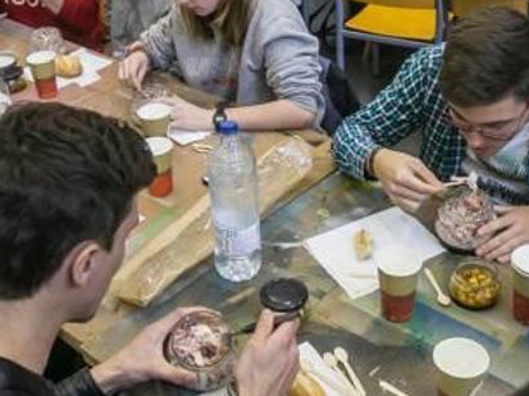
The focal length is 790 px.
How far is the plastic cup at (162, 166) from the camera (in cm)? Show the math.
Edges: (159, 136), (162, 198)
Real size: about 15.6 cm
Apparent size = sqrt((162 - 159)^2 + (198 - 136)^2) = 62 px
Depth = focal length * real size / apparent size = 790 * 15.6 / 62 = 198.8 cm
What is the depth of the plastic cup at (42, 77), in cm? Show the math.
Edges: (40, 50), (44, 99)
Real size: about 16.1 cm
Apparent size = sqrt((44 - 40)^2 + (99 - 50)^2) = 49 px
Depth = focal length * real size / apparent size = 790 * 16.1 / 49 = 259.6 cm
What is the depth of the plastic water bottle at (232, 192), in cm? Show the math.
Edges: (226, 121), (241, 282)
Real size: about 36.1 cm
Apparent size = sqrt((241 - 226)^2 + (282 - 121)^2) = 162 px
Depth = focal length * real size / apparent size = 790 * 36.1 / 162 = 176.0 cm
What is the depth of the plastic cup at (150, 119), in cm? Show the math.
Edges: (135, 118), (170, 118)
Real size: about 10.0 cm
Apparent size = 170 - 135 = 35 px
Depth = focal length * real size / apparent size = 790 * 10.0 / 35 = 225.7 cm
